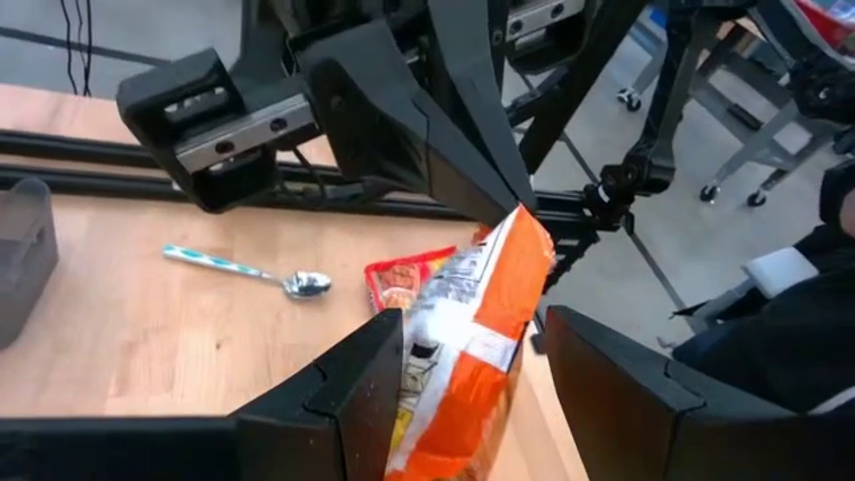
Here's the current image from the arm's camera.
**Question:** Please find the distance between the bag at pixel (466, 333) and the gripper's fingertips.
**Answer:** 3 mm

